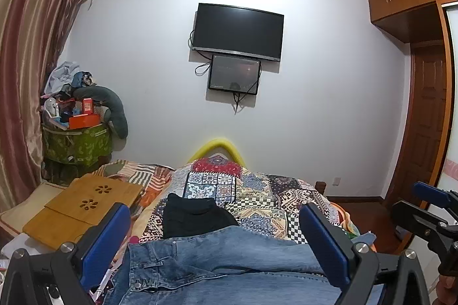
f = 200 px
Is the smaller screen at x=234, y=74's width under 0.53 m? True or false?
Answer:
True.
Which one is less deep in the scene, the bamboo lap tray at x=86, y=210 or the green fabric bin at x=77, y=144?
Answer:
The bamboo lap tray.
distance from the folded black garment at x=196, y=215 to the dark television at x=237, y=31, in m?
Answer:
About 1.412 m.
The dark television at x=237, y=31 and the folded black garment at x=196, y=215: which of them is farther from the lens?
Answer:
The dark television.
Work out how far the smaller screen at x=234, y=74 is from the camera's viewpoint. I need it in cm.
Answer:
About 151.4 cm.
